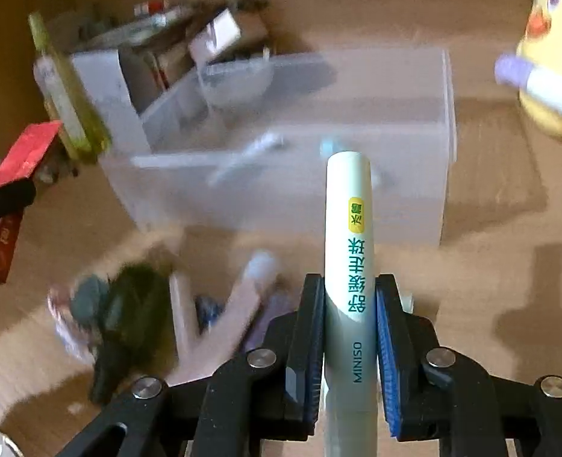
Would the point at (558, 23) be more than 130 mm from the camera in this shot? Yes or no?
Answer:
yes
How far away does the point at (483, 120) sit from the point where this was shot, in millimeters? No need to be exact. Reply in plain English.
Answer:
I'd say 303 mm.
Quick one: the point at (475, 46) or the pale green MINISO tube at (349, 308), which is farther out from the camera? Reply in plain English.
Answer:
The point at (475, 46) sits farther back.
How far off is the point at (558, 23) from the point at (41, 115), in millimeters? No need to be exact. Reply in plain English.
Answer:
My estimate is 665 mm.
